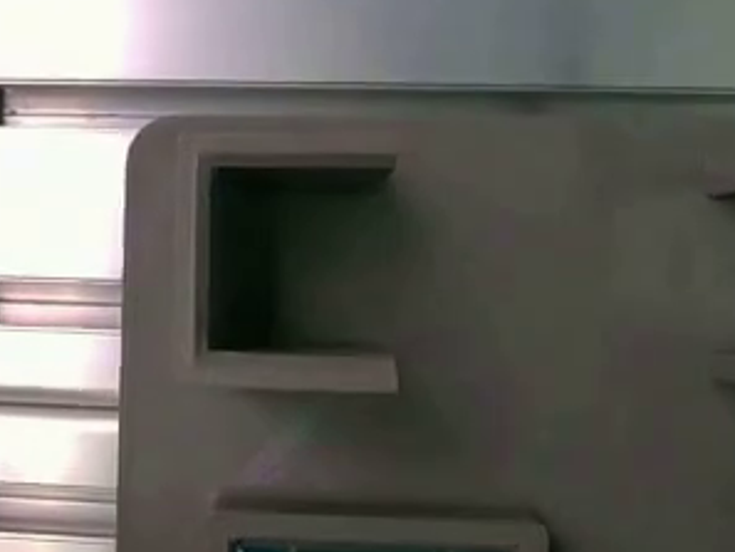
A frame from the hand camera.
> Estimate, in the real 3D scene, the distance from pixel 659,439 to pixel 251,105.
A. 10 cm
B. 4 cm
A
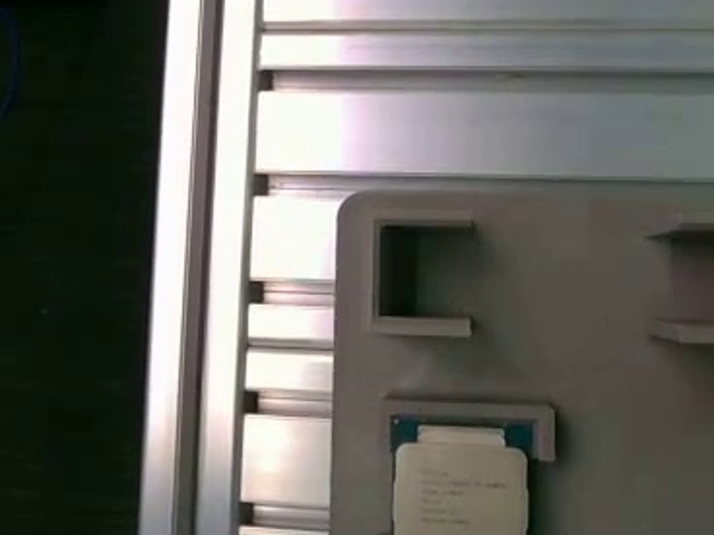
> Estimate, in the real 3D scene, the distance from pixel 16,20 to pixel 509,404.
A. 112 cm
B. 222 cm
A
